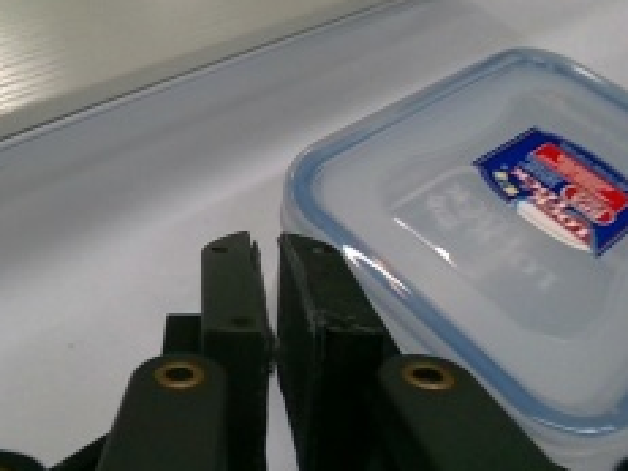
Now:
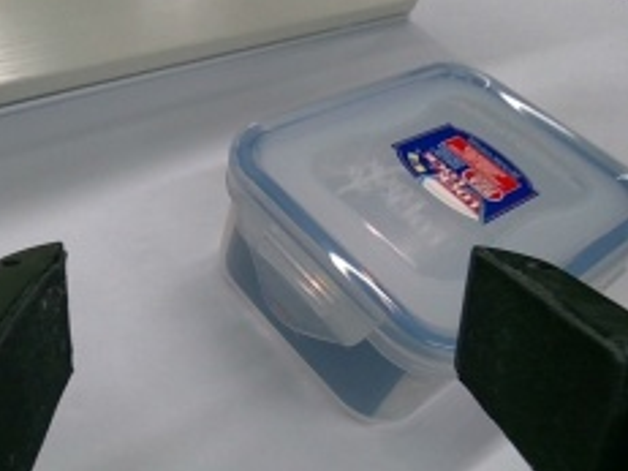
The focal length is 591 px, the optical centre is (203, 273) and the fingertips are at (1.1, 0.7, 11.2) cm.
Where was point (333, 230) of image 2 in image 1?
[416, 280]
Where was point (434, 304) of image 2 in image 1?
[549, 369]
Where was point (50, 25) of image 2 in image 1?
[57, 36]
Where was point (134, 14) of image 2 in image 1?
[148, 13]
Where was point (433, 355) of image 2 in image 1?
[549, 438]
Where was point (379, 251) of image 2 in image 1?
[476, 304]
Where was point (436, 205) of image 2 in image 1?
[537, 237]
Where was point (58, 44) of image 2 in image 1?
[68, 58]
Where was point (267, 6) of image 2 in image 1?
out of view
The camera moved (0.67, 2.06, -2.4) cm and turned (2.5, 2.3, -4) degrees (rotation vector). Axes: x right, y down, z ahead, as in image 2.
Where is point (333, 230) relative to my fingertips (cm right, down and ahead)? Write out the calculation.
In image 1: (416, 280)
Lens distortion: small
Corrected for the turn = (416, 280) rotated by (-2.5, -2.3, 4) degrees = (388, 319)
Disparity in y = 319 - 230 = 89 px
Pixels from centre = 319 - 273 = 46 px
Depth = (focal length * move down - pixels from centre * move ahead) / disparity = (591 * 2.06 - 46 * (-2.4)) / 89 = (1217.46 - (-110.4)) / 89 = 1327.86 / 89 = 14.9 cm
Right of the camera = (x - centre x) * depth / focal length = (333 - 203) * 14.9 / 591 = 3.3 cm
Down from the camera = (y - centre y) * depth / focal length = (230 - 273) * 14.9 / 591 = -1.1 cm
From the fingertips = (right, down, depth) - fingertips = (3.3, -1.1, 14.9) - (1.1, 0.7, 11.2) = (2.2, -1.8, 3.7) cm
If I closed now, would that point be between the fingertips? no
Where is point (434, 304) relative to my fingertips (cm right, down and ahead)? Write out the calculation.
In image 1: (549, 369)
Lens distortion: small
Corrected for the turn = (549, 369) rotated by (-2.5, -2.3, 4) degrees = (512, 416)
Disparity in y = 416 - 304 = 112 px
Pixels from centre = 416 - 273 = 143 px
Depth = (focal length * move down - pixels from centre * move ahead) / disparity = (591 * 2.06 - 143 * (-2.4)) / 112 = (1217.46 - (-343.2)) / 112 = 1560.66 / 112 = 13.9 cm
Right of the camera = (x - centre x) * depth / focal length = (434 - 203) * 13.9 / 591 = 5.4 cm
Down from the camera = (y - centre y) * depth / focal length = (304 - 273) * 13.9 / 591 = 0.7 cm
From the fingertips = (right, down, depth) - fingertips = (5.4, 0.7, 13.9) - (1.1, 0.7, 11.2) = (4.3, 0.0, 2.7) cm
If I closed now, would that point be between the fingertips? no
